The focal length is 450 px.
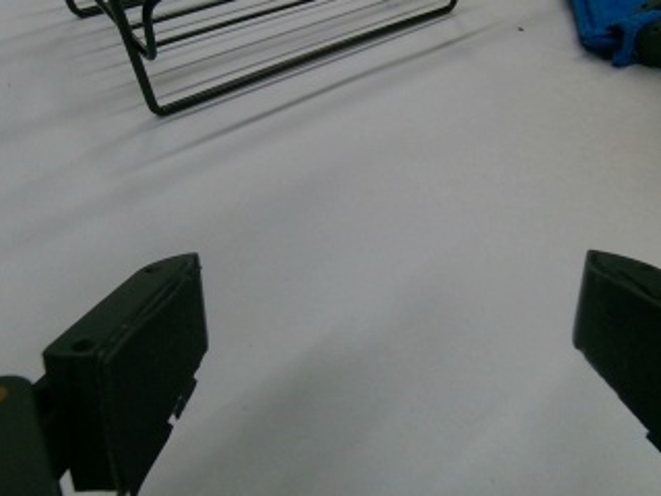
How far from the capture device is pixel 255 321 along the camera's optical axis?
0.481 ft

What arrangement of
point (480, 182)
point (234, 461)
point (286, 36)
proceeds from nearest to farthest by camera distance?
point (234, 461), point (480, 182), point (286, 36)

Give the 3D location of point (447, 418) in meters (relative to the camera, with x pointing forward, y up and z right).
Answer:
(0.130, -0.050, 0.034)

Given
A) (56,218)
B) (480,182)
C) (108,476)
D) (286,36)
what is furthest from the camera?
(286,36)

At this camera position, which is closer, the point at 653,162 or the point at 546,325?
the point at 546,325

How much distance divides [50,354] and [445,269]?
128 mm

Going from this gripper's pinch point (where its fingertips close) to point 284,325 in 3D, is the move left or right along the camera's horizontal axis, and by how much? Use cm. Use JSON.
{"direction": "left", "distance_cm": 2.8}

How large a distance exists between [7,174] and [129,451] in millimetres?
162

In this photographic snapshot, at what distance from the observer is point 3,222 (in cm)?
16.6

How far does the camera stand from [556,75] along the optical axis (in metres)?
0.241

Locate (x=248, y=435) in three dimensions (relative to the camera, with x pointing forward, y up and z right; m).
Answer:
(0.125, -0.052, -0.023)

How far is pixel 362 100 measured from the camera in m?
0.220

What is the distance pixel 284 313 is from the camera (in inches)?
5.85

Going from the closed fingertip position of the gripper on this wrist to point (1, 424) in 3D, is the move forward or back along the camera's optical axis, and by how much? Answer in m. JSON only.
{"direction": "back", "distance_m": 0.057}

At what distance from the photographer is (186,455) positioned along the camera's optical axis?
0.398ft

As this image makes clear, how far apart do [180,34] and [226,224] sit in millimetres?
141

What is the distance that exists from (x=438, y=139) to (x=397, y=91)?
0.039m

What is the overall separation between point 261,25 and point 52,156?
5.37 inches

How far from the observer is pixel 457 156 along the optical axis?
19.8cm

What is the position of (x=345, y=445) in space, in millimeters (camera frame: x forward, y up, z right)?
(124, -55, 4)

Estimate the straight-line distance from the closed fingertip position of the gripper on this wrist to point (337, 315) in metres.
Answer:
0.042

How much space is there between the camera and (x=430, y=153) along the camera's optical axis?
0.199m

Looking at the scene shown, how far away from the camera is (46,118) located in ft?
0.662

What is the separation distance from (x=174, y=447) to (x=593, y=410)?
0.123 m

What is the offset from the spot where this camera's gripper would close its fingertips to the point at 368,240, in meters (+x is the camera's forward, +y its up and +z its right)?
(0.056, 0.009, 0.001)

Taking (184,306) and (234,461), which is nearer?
(184,306)

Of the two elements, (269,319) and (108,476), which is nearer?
(108,476)
